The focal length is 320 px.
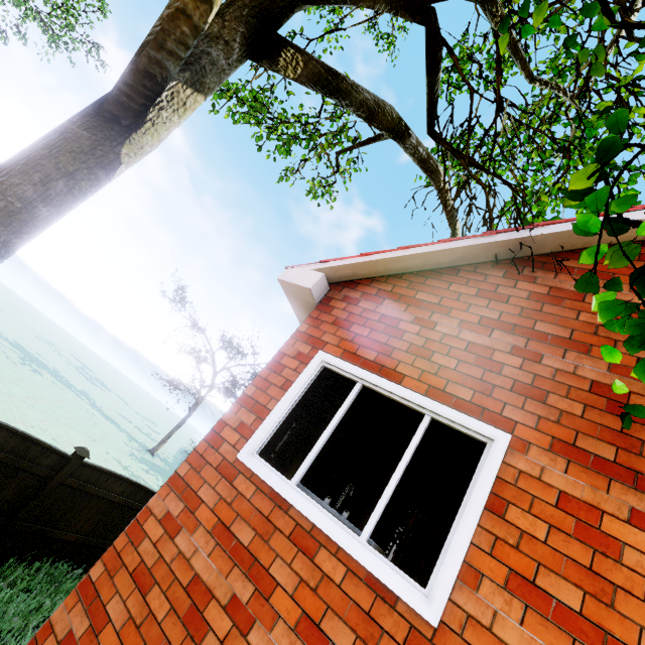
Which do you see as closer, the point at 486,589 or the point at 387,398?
the point at 486,589

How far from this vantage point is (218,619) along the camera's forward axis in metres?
2.35

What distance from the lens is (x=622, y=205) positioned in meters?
1.65

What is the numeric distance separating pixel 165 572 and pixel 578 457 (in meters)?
3.36

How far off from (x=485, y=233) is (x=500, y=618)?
3.50 metres

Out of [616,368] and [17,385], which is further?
[17,385]

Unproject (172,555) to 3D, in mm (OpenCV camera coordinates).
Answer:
(-1264, 1971, 2725)

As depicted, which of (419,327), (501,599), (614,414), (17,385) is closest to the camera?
(501,599)

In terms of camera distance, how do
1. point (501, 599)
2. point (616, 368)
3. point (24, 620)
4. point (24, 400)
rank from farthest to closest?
point (24, 400) > point (24, 620) > point (616, 368) > point (501, 599)

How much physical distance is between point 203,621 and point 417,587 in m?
1.58

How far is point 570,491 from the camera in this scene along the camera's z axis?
226 centimetres

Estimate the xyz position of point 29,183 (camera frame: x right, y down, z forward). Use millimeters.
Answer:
(-2332, -1104, 2568)

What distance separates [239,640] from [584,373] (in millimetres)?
3358

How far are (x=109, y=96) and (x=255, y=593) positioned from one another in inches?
165

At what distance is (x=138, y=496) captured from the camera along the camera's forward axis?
8.54 m

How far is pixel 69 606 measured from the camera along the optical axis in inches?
106

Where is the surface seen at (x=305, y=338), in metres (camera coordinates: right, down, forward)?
(-0.20, 0.19, 3.94)

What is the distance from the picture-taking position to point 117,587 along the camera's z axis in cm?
269

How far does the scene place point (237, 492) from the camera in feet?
9.60

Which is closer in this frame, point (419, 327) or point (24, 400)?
point (419, 327)

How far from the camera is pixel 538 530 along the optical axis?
2.17 m

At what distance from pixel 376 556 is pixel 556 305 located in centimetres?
286

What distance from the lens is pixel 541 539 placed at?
213 cm
